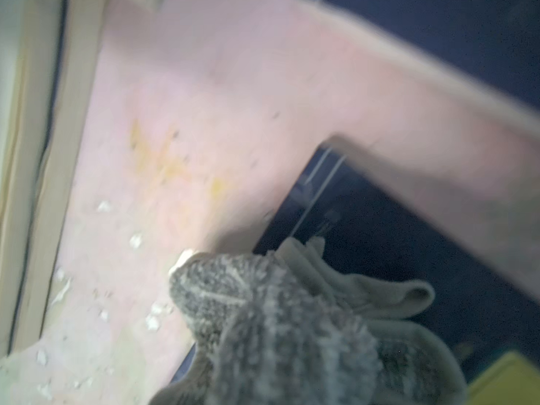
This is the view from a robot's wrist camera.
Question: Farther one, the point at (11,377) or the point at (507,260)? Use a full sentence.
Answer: Between the point at (11,377) and the point at (507,260), the greater distance from the camera belongs to the point at (11,377).

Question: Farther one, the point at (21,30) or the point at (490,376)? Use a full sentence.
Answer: Between the point at (21,30) and the point at (490,376), the greater distance from the camera belongs to the point at (21,30).

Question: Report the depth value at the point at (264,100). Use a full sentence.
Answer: The point at (264,100) is at a depth of 98 millimetres.

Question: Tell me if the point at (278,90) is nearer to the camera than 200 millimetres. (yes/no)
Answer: Yes

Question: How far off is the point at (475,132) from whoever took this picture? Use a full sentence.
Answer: From where the picture was taken, the point at (475,132) is about 78 millimetres away.

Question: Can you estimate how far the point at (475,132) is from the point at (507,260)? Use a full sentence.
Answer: The straight-line distance between the point at (507,260) and the point at (475,132) is 42 millimetres.

